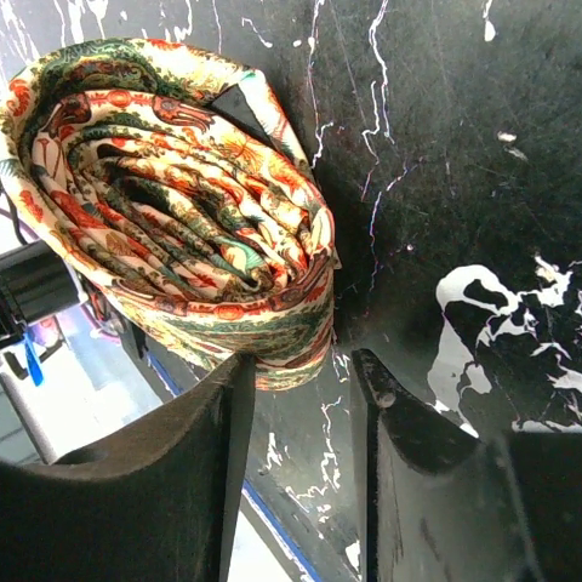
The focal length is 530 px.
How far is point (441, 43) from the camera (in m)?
0.095
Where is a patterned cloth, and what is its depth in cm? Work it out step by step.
Pixel: (177, 211)
Endpoints: (104, 291), (278, 103)
Span in the image = √((278 − 104)² + (291 − 103)²) = 256 px
Actual span ≈ 6.5 cm
Distance from the camera = focal length × actual span ÷ span in the image = 530 × 6.5 ÷ 256 = 13.5 cm
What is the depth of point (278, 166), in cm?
13.6
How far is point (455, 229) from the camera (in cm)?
11.3
